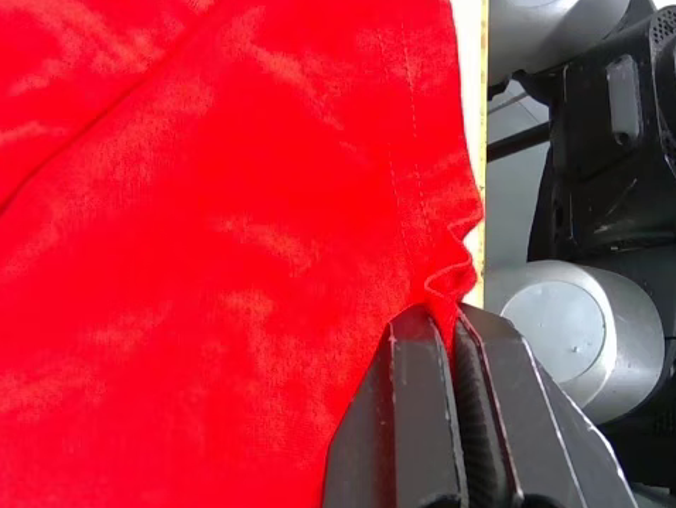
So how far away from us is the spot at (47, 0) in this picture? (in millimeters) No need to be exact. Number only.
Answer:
126
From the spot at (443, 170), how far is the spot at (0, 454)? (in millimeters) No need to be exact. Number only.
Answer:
98
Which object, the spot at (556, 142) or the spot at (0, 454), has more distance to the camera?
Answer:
spot at (556, 142)
